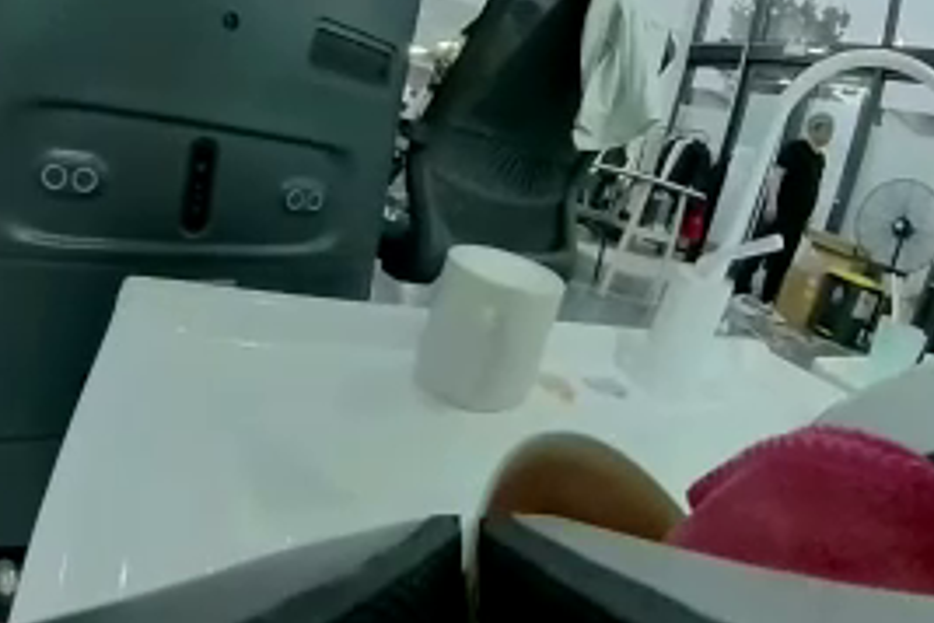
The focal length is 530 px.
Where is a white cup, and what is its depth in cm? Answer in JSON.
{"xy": [487, 327], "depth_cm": 32.2}
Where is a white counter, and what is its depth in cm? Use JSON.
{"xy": [229, 404], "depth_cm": 26.0}
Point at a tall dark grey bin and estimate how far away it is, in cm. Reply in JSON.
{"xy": [173, 75], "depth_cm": 42.3}
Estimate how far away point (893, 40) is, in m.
3.839
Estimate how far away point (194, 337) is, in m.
0.303
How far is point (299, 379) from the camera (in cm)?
30.8
